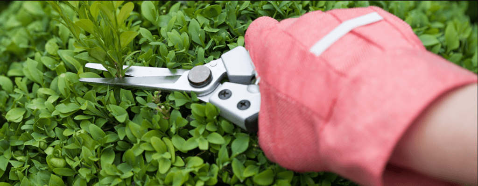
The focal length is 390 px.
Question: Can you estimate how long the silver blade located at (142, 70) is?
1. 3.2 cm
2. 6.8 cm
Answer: 2

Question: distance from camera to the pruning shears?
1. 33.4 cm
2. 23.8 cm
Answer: 2

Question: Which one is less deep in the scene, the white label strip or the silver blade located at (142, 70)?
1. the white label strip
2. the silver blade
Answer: 1

